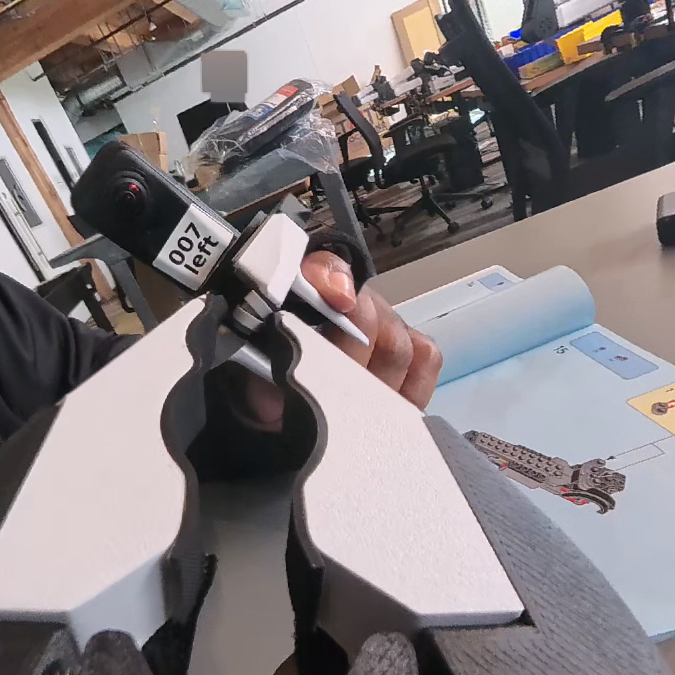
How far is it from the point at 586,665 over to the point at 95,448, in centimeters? 7.1
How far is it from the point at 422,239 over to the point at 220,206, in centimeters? 207.1
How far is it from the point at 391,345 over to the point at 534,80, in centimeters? 242.5
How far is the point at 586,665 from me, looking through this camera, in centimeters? 6.4
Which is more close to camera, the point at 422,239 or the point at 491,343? point at 491,343
